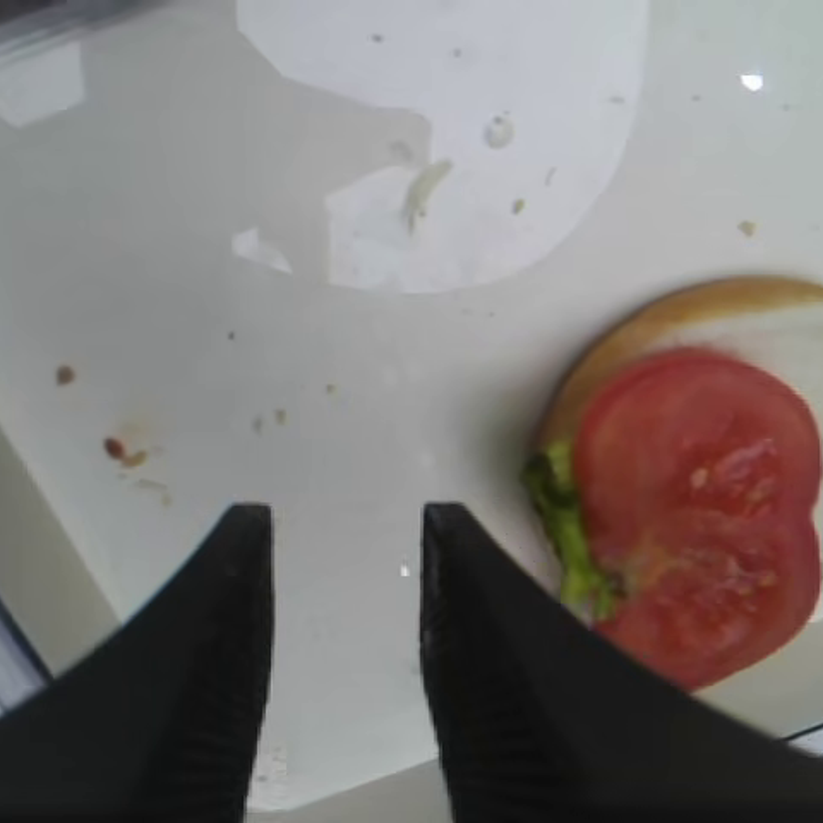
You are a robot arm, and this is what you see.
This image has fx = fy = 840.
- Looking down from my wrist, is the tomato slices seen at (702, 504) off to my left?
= No.
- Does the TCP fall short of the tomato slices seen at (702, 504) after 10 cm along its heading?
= No.
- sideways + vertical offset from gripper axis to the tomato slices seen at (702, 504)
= 7.7 cm to the right, 2.3 cm down.
